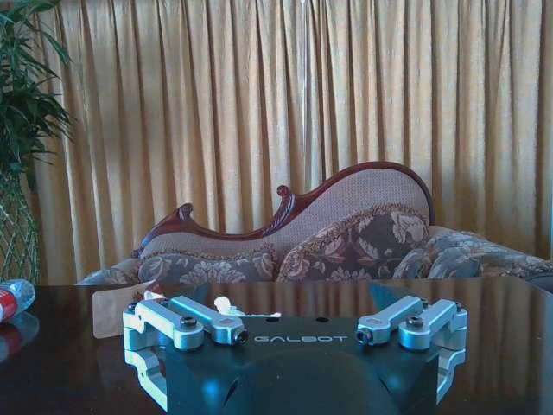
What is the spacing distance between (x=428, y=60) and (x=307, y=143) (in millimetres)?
987

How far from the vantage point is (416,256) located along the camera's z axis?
1.365 metres

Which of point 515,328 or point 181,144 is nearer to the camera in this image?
point 515,328

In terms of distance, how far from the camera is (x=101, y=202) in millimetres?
2509

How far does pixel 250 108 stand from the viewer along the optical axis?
93.51 inches

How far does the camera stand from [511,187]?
2.331m

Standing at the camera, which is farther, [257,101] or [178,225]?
[257,101]

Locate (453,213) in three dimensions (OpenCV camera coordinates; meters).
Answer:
(1.268, 0.033, 2.370)

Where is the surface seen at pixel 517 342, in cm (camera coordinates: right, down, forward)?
(31.5, 17.3, 43.3)

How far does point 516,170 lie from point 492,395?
2495mm

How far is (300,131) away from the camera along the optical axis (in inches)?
93.11

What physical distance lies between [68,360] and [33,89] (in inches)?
80.05

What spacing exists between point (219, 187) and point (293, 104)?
0.788m

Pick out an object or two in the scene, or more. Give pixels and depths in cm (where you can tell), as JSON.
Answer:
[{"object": "bottle", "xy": [11, 299]}, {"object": "carton", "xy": [111, 310], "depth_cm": 50.1}]

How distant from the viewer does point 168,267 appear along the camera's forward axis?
65.58 inches

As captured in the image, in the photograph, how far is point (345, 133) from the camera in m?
2.383

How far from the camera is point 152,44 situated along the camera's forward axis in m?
2.380
